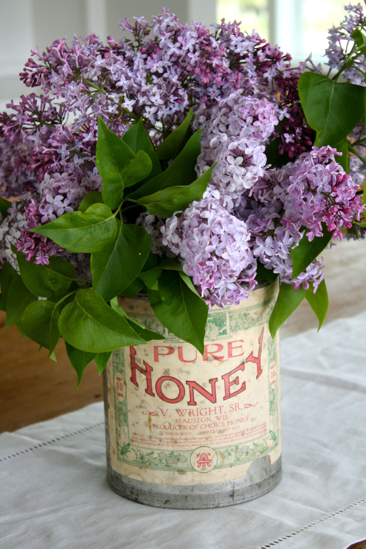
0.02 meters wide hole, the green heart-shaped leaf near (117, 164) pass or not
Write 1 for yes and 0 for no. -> 0
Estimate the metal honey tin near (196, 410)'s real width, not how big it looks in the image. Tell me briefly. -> In reality, the metal honey tin near (196, 410) is 18.6 centimeters wide.
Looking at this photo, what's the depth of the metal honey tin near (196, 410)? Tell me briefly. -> The metal honey tin near (196, 410) lies at roughly 83.4 centimeters from the camera.
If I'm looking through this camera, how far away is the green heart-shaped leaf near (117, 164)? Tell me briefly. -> The depth of the green heart-shaped leaf near (117, 164) is 73.6 centimeters.
